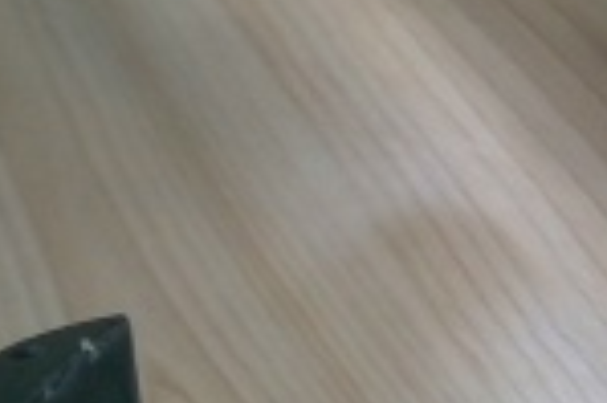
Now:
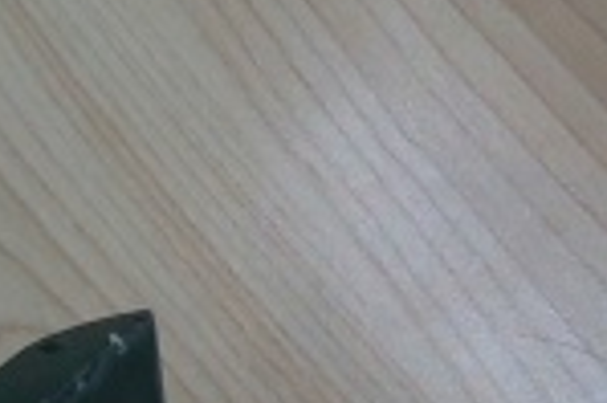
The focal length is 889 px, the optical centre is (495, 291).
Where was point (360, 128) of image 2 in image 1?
[517, 321]
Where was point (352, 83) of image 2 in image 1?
[509, 277]
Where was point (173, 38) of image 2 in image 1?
[351, 228]
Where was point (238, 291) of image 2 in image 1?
out of view
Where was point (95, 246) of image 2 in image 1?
out of view
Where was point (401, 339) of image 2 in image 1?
out of view
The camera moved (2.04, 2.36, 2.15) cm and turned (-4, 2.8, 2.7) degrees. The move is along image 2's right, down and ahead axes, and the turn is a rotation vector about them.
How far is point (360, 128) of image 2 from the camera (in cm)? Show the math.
Match in image 1: (517, 321)
Lens distortion: small
Corrected for the turn = (517, 321) rotated by (4, -2.8, -2.7) degrees = (473, 259)
Disparity in y = 259 - 128 = 131 px
Pixels from centre = 259 - 291 = -32 px
Depth = (focal length * move down - pixels from centre * move ahead) / disparity = (889 * 2.36 - (-32) * 2.15) / 131 = (2098.04 - (-68.8)) / 131 = 2166.84 / 131 = 16.5 cm
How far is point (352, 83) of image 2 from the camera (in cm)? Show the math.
Match in image 1: (509, 277)
Lens distortion: small
Corrected for the turn = (509, 277) rotated by (4, -2.8, -2.7) degrees = (463, 215)
Disparity in y = 215 - 83 = 132 px
Pixels from centre = 215 - 291 = -76 px
Depth = (focal length * move down - pixels from centre * move ahead) / disparity = (889 * 2.36 - (-76) * 2.15) / 132 = (2098.04 - (-163.4)) / 132 = 2261.44 / 132 = 17.1 cm
